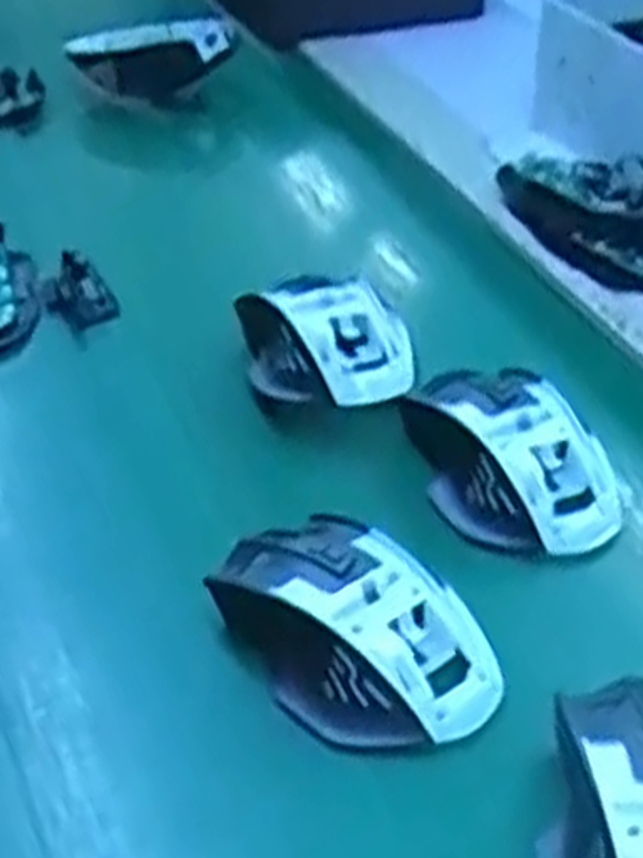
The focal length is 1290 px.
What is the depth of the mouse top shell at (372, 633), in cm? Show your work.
Endpoints: (289, 526), (444, 746)
Actual size ≈ 9.6 cm
Size in pixels = √((444 - 289)² + (746 - 526)²) = 269 px
Distance = focal length · actual size / size in pixels = 1290 · 9.6 / 269 = 46.0 cm
